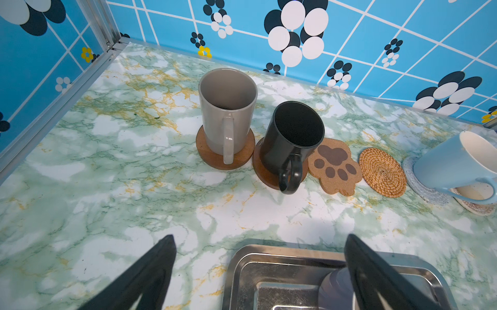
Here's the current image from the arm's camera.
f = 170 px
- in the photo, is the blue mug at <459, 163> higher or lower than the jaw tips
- Higher
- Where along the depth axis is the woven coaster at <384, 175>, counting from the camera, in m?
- About 0.370 m
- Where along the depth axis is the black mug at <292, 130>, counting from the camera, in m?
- About 0.316 m
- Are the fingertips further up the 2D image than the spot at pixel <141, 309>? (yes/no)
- Yes
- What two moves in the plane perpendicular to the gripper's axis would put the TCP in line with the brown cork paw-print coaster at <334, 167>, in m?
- 0.155 m to the right and 0.110 m down
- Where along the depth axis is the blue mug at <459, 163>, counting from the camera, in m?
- About 0.306 m
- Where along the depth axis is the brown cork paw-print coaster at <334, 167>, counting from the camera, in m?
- About 0.353 m
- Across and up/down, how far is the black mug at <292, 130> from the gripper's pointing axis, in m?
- 0.064 m to the right and 0.034 m down
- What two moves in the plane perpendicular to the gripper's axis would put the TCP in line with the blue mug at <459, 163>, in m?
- 0.356 m to the right and 0.079 m down
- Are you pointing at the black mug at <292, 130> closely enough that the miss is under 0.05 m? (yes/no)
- No
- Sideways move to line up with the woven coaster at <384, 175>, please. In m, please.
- 0.268 m to the right
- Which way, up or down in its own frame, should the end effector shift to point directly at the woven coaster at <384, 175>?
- Down
